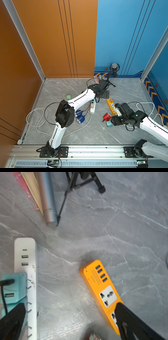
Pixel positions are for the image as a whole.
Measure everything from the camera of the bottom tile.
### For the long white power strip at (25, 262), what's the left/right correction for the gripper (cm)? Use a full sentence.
Laterally, the long white power strip at (25, 262) lies away from the gripper tips by 9.1 centimetres to the left.

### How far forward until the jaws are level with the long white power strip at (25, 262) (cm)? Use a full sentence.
The approach-axis offset between the TCP and the long white power strip at (25, 262) is 9.9 centimetres.

